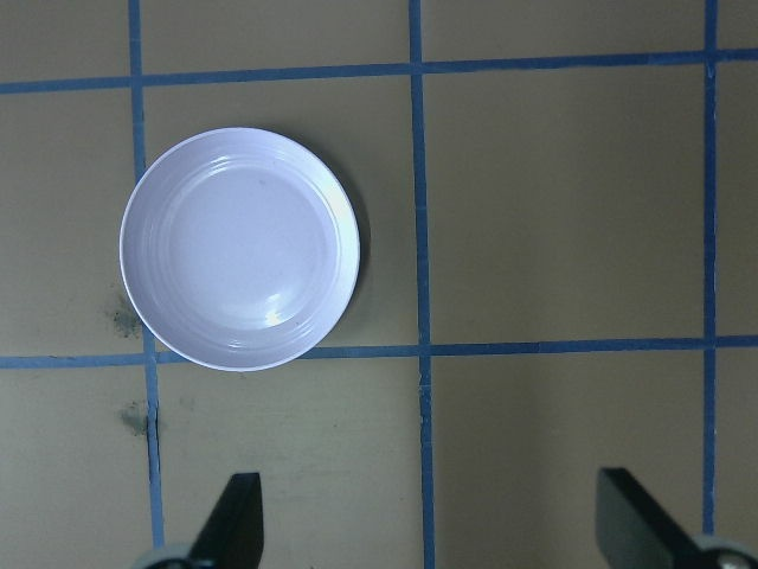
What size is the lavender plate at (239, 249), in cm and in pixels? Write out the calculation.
True span ~ 20.1 cm
Edge pixels: (239, 128), (239, 371)
Apparent span = 371 - 128 = 243 px
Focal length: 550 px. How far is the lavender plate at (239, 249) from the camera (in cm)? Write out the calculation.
Depth = focal length * true span / apparent span = 550 * 20.1 / 243 = 45.5 cm
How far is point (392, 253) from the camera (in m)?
0.473
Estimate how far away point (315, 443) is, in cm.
48.2
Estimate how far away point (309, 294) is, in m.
0.473
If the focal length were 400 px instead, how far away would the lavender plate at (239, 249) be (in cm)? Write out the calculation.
Depth = focal length * true span / apparent span = 400 * 20.1 / 243 = 33.1 cm
